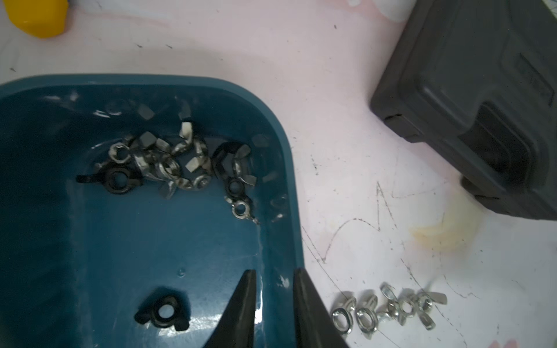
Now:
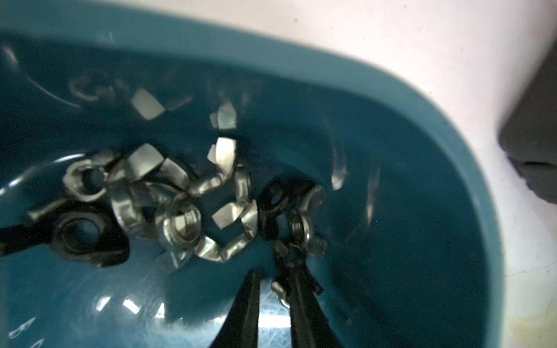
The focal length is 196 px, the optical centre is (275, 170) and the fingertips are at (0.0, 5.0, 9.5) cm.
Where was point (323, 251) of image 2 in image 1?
[253, 182]
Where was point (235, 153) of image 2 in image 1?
[192, 129]
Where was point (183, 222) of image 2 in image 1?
[169, 169]
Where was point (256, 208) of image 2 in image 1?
[209, 159]
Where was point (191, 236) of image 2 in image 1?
[175, 174]
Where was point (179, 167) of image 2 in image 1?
[164, 141]
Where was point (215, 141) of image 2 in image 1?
[181, 125]
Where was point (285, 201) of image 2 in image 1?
[228, 156]
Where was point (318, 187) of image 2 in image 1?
[244, 145]
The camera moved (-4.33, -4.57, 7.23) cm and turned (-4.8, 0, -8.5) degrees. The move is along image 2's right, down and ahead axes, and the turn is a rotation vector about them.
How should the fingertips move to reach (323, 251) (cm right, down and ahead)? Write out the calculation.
In image 1: (253, 182)
Lens distortion: small
With the camera's turn undone = (253, 182) rotated by (4.8, 0, 8.5) degrees = (253, 162)
Disparity in y = 162 - 251 = -89 px
Pixels from centre = 162 - 170 = -8 px
Depth = (focal length * move down - pixels from centre * move ahead) / disparity = (196 * (-4.57) - (-8) * 7.23) / (-89) = (-895.72 - (-57.84)) / (-89) = -837.88 / (-89) = 9.4 cm
Right of the camera ≈ 2.3 cm
Down from the camera ≈ 3.6 cm
From the fingertips = (right, down, depth) - fingertips = (2.3, 3.6, 9.4) - (0.0, 5.0, 9.5) = (2.3, -1.4, -0.1) cm
Between the fingers? maybe
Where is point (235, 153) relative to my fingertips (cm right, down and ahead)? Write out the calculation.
In image 1: (192, 129)
Lens distortion: small
With the camera's turn undone = (192, 129) rotated by (4.8, 0, 8.5) degrees = (198, 99)
Disparity in y = 99 - 153 = -54 px
Pixels from centre = 99 - 170 = -71 px
Depth = (focal length * move down - pixels from centre * move ahead) / disparity = (196 * (-4.57) - (-71) * 7.23) / (-54) = (-895.72 - (-513.33)) / (-54) = -382.39 / (-54) = 7.1 cm
Right of the camera = (x - centre x) * depth / focal length = (235 - 275) * 7.1 / 196 = -1.4 cm
Down from the camera = (y - centre y) * depth / focal length = (153 - 170) * 7.1 / 196 = -0.6 cm
From the fingertips = (right, down, depth) - fingertips = (-1.4, -0.6, 7.1) - (0.0, 5.0, 9.5) = (-1.4, -5.6, -2.4) cm
Between the fingers? no
